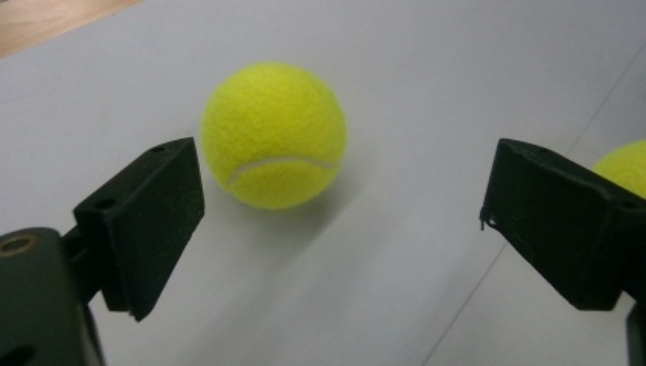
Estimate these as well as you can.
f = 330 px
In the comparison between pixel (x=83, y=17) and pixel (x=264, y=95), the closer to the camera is pixel (x=264, y=95).
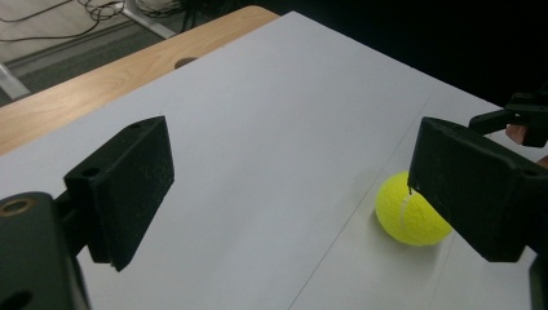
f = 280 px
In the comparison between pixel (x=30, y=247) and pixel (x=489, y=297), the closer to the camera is pixel (x=30, y=247).
